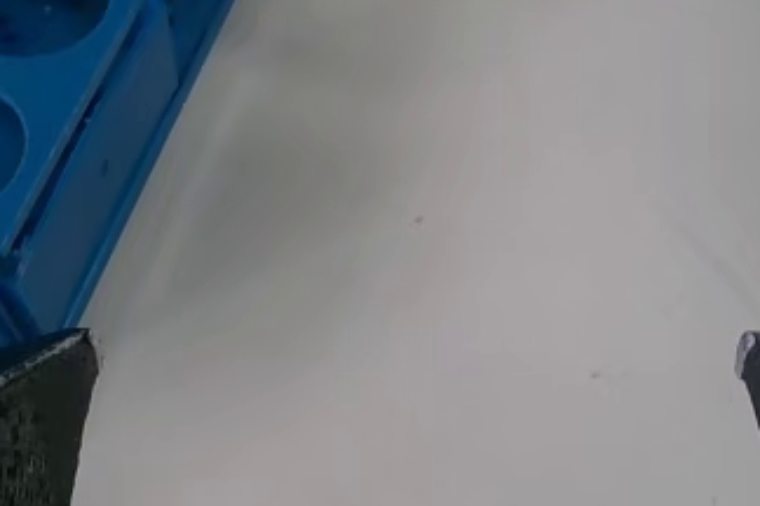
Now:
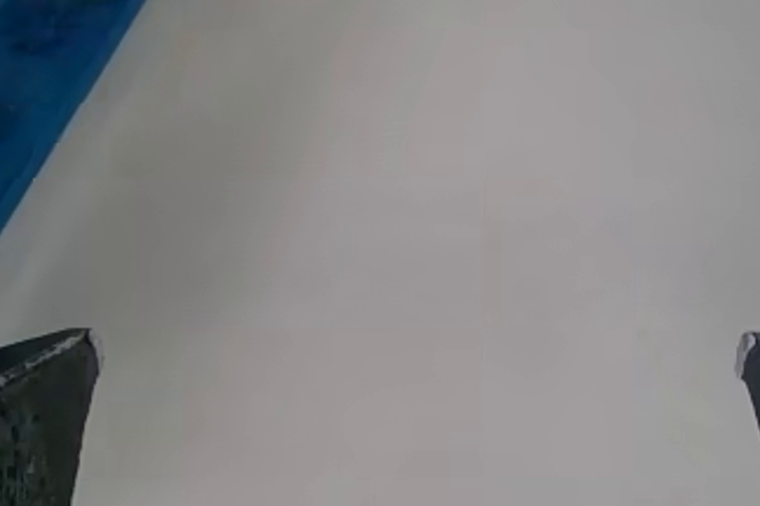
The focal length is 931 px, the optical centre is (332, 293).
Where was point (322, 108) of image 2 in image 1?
[462, 9]
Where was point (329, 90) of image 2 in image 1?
out of view
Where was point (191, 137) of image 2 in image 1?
[341, 31]
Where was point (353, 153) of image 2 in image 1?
[493, 53]
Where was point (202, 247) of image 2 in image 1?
[363, 136]
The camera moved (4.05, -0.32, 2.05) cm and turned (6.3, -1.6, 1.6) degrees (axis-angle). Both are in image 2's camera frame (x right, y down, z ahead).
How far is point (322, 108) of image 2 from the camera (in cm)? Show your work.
In image 1: (462, 9)
Lens distortion: small
Without the rotation = (462, 9) rotated by (-6.3, 1.6, -1.6) degrees = (478, 113)
Shift in x = 478 - 322 = 156 px
Pixels from centre = 478 - 332 = 146 px
Depth = (focal length · move right - pixels from centre · move ahead) / shift = (931 · 4.05 - 146 · 2.05) / 156 = (3770.55 - 299.3) / 156 = 3471.25 / 156 = 22.3 cm
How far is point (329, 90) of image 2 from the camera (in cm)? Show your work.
In image 1: out of view, so can't triangulate
Estimated depth ≈ 22.6 cm
